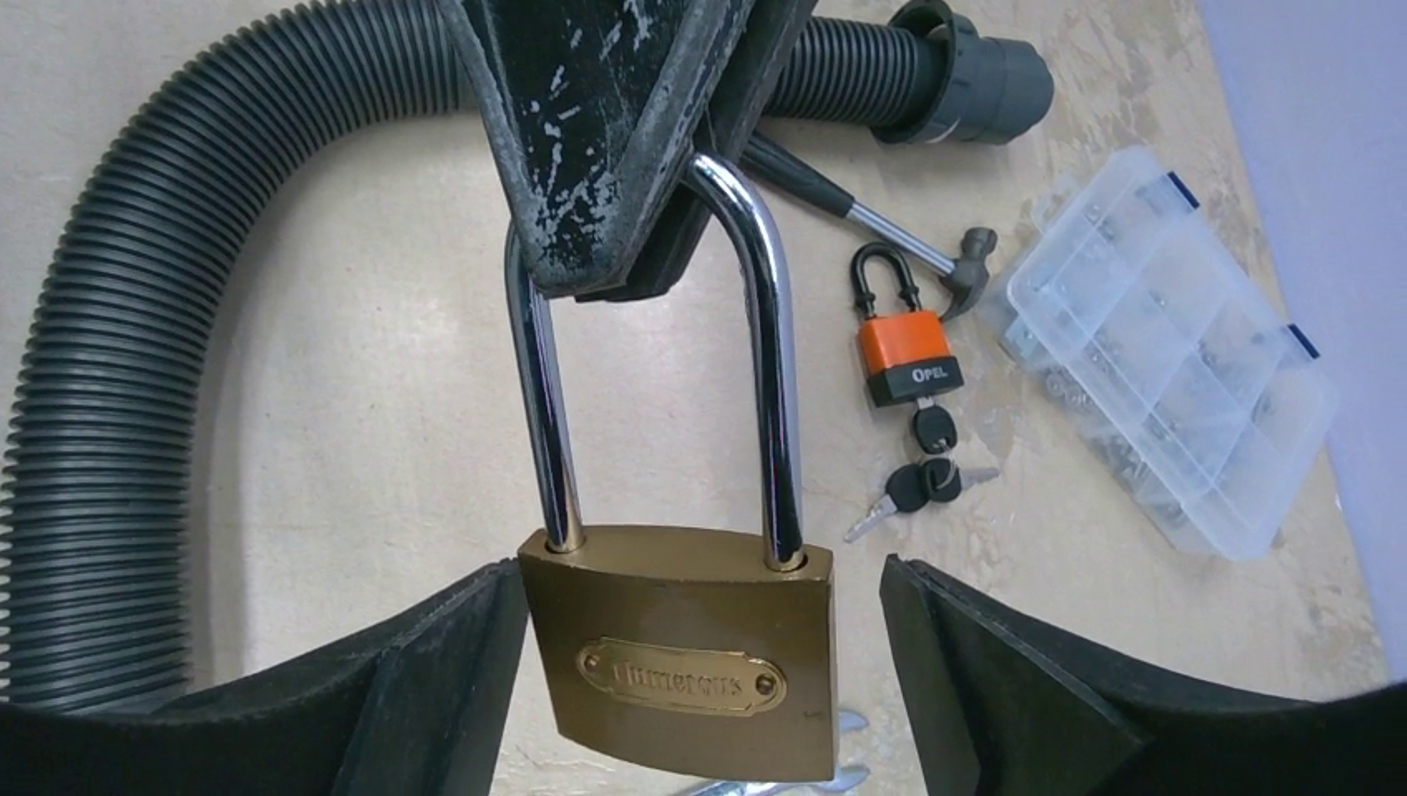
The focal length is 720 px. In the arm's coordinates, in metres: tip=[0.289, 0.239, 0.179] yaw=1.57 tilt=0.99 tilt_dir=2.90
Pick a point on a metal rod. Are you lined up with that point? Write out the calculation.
Metal rod: at (715, 178)
Going straight down, the gripper lands at: (704, 584)
Error right in the picture ~ -0.019 m
Error up in the picture ~ 0.055 m
Picture right, in the arm's axes = (cos(yaw), sin(yaw)) = (cos(1.57), sin(1.57)) = (0.001, 1.000)
Picture up, in the arm's axes = (-sin(yaw), cos(yaw)) = (-1.000, 0.001)
Move = error right * picture right + error up * picture up = -0.019 * (0.001, 1.000) + 0.055 * (-1.000, 0.001) = (-0.055, -0.019) m
Target = tip + move = (0.289, 0.239) + (-0.055, -0.019) = (0.234, 0.220) m
Length of the move = sqrt((-0.055)**2 + (-0.019)**2) = 0.058 m
Lined up (within 0.02 m)? 0.058 >= 0.02, so no
